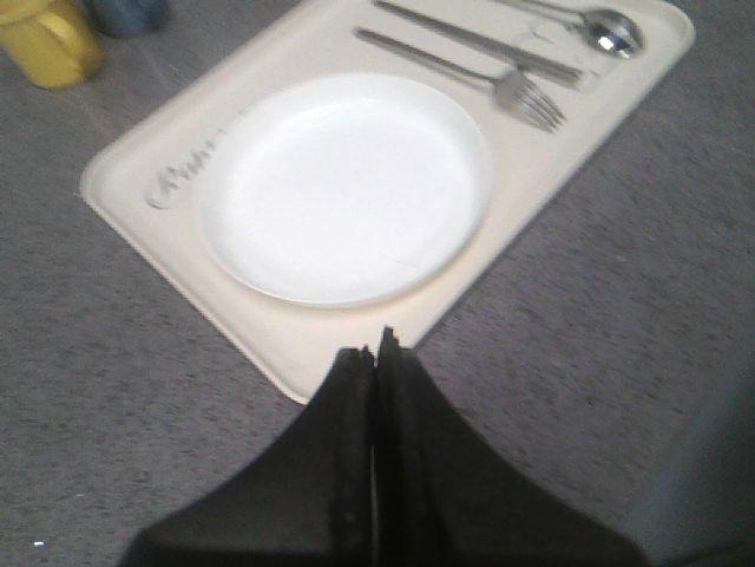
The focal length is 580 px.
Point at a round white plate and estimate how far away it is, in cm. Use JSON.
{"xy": [345, 188], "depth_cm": 37.2}
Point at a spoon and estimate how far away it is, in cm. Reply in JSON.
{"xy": [606, 30], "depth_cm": 41.9}
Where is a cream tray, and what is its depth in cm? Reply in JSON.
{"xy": [139, 183], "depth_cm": 40.5}
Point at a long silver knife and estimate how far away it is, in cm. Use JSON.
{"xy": [540, 65], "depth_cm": 41.2}
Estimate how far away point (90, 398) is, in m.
0.317
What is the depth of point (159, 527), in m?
0.058
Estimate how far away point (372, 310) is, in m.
0.319
